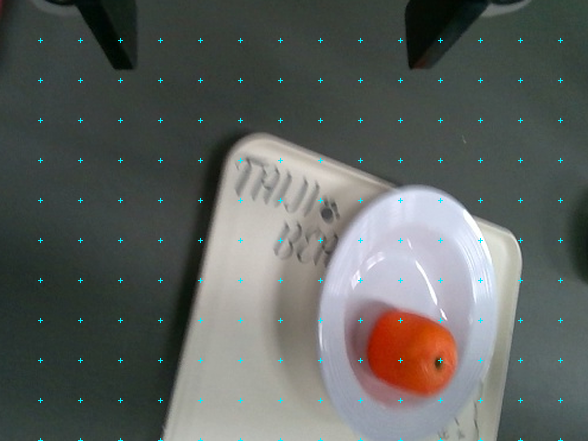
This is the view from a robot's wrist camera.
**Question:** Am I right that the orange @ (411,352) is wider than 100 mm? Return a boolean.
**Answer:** False

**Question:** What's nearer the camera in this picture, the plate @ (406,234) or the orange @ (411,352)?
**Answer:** Closer: the orange

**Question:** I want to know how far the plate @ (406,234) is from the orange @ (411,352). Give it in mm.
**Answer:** Roughly 111 mm in a straight line.

